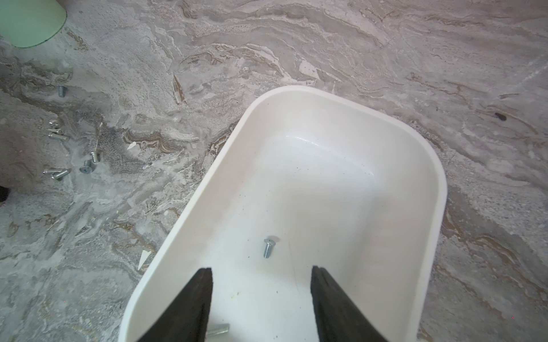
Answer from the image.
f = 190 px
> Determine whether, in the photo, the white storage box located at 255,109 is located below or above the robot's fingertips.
above
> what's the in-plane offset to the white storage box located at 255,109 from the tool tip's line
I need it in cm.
left by 0.9 centimetres; up by 5.4 centimetres
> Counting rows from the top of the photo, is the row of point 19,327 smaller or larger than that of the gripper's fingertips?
larger
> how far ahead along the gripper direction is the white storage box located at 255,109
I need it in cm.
~11.9 centimetres
